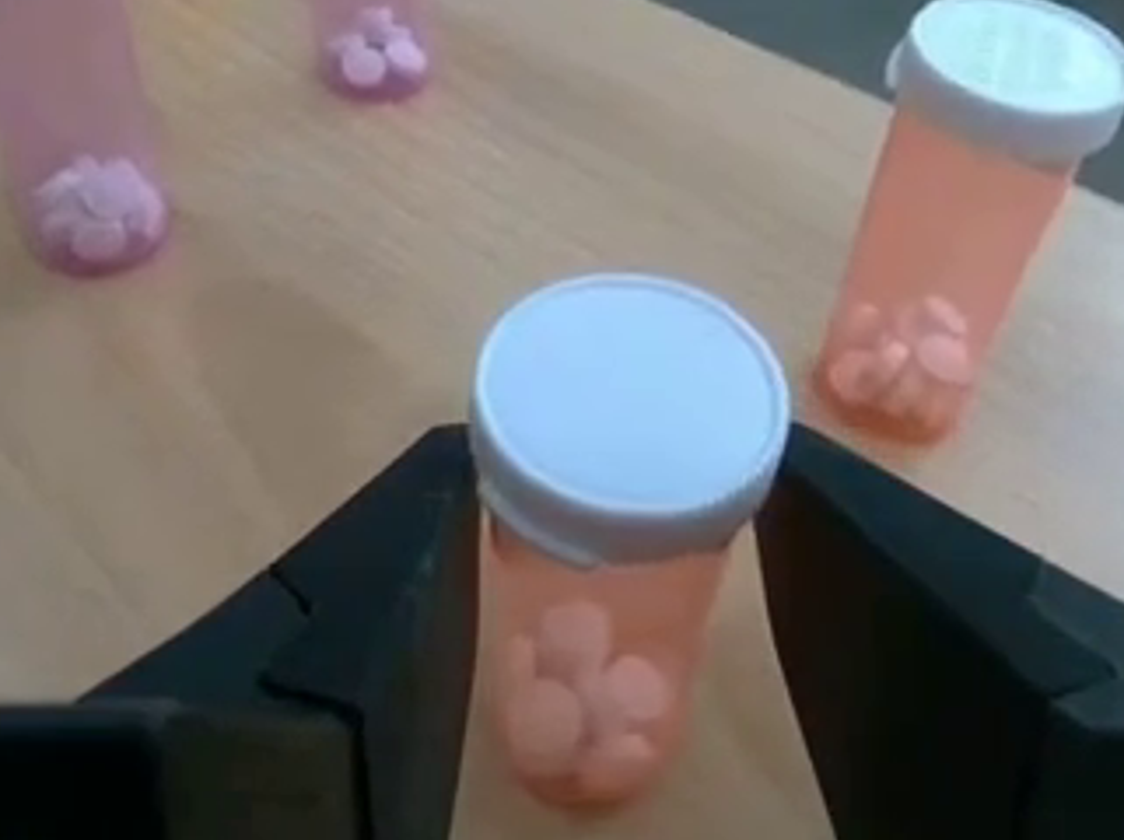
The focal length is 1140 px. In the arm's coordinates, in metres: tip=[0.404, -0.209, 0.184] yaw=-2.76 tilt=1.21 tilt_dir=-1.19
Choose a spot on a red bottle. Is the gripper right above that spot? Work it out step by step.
Red bottle: at (607, 533)
Spot straight below the gripper: (634, 463)
Gap right in the picture: about -0.004 m
Gap up in the picture: about -0.017 m
Picture right, in the arm's axes = (cos(yaw), sin(yaw)) = (cos(-2.76), sin(-2.76)) = (-0.928, -0.372)
Picture up, in the arm's axes = (-sin(yaw), cos(yaw)) = (0.372, -0.928)
Move = gap right * picture right + gap up * picture up = -0.004 * (-0.928, -0.372) + (-0.017) * (0.372, -0.928) = (-0.003, 0.017) m
Goal = tip + move = (0.404, -0.209) + (-0.003, 0.017) = (0.401, -0.192) m
Length of the move = sqrt((-0.003)^2 + 0.017^2) = 0.017 m
Lined up (within 0.02 m)? 0.017 < 0.02, so yes
